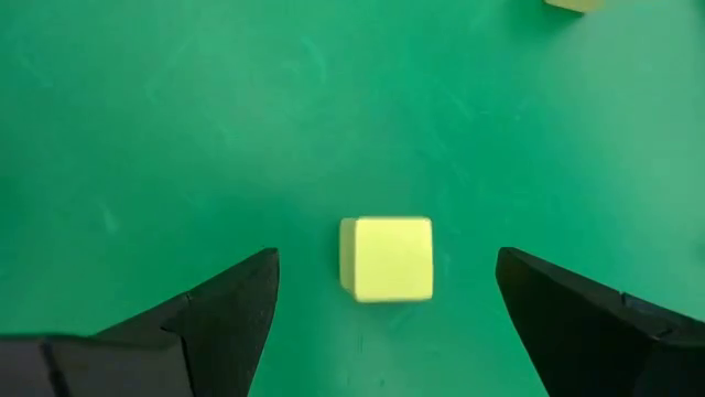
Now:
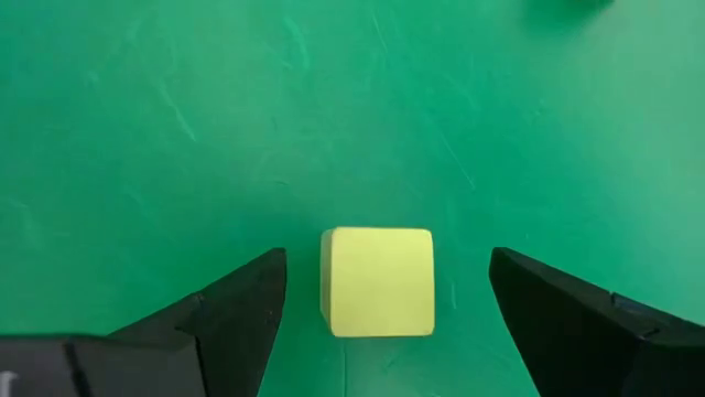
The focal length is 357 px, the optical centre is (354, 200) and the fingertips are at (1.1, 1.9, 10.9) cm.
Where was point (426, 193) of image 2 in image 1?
[426, 187]
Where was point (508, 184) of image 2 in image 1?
[496, 179]
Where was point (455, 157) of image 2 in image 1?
[450, 156]
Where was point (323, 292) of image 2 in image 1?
[339, 269]
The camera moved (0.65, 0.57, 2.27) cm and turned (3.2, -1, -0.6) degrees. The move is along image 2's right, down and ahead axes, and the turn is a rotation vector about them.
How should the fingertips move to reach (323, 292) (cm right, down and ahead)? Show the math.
Match in image 1: (339, 269)
Lens distortion: small
Corrected for the turn = (339, 269) rotated by (-3.2, 1, 0.6) degrees = (344, 290)
Disparity in x = 344 − 323 = 21 px
Pixels from centre = 344 − 354 = -10 px
Depth = (focal length × move right − pixels from centre × move ahead) ÷ disparity = (357 × 0.65 − (-10) × 2.27) ÷ 21 = (232.05 − (-22.7)) ÷ 21 = 254.75 ÷ 21 = 12.1 cm
Right of the camera = (x − centre x) × depth ÷ focal length = (323 − 354) × 12.1 ÷ 357 = -1.1 cm
Down from the camera = (y − centre y) × depth ÷ focal length = (292 − 200) × 12.1 ÷ 357 = 3.1 cm
Offset = (right, down, depth) − fingertips = (-1.1, 3.1, 12.1) − (1.1, 1.9, 10.9) = (-2.2, 1.2, 1.2) cm
Between the fingers? maybe
